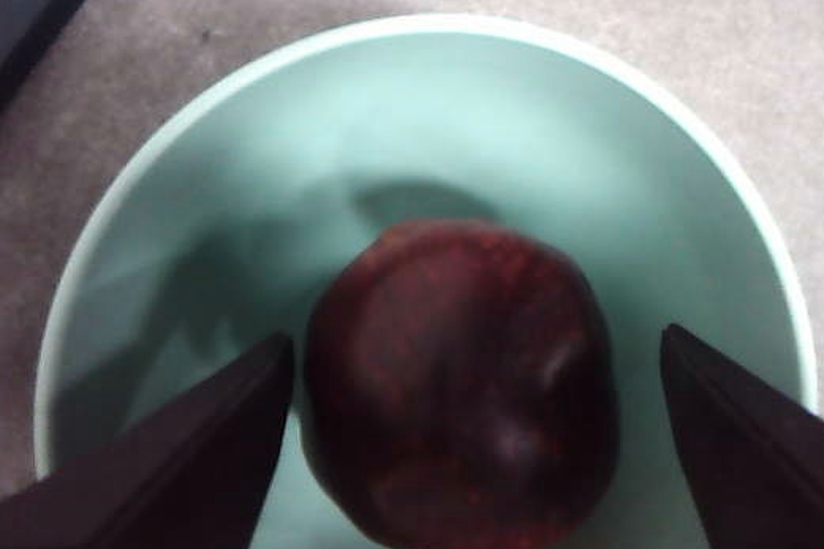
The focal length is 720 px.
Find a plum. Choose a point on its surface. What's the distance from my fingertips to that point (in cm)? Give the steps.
Where the fingertips would meet: pixel (485, 349), depth ≈ 12.3 cm
Plum: pixel (461, 389), depth ≈ 10.6 cm
Forward = object depth - fingertip depth = 10.6 - 12.3 = -1.7 cm
Right of the fingertips ≈ -0.4 cm
Down from the fingertips ≈ 0.2 cm
Distance = sqrt(forward^2 + right^2 + down^2) = sqrt((-1.7)^2 + (-0.4)^2 + 0.2^2) = 1.8 cm
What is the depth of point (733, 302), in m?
0.132
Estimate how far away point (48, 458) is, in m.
0.103
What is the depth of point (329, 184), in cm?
15.4
